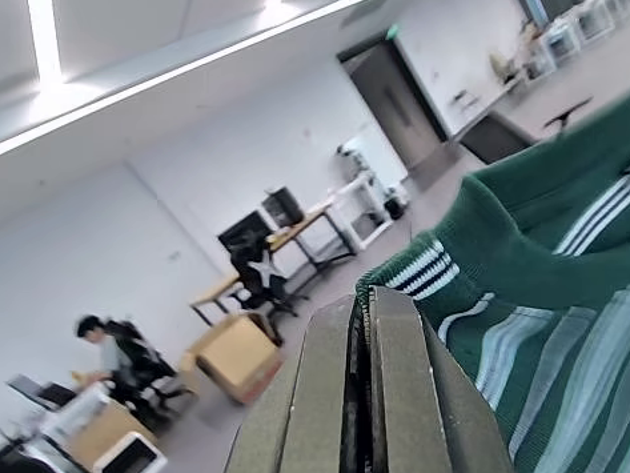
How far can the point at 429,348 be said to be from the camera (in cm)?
6.9

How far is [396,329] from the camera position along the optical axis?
0.240 ft

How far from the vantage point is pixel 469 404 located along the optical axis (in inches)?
2.35

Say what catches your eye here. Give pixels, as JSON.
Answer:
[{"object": "T-shirt", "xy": [566, 345]}]

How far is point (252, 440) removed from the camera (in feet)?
0.194

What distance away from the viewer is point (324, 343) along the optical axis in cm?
7.4
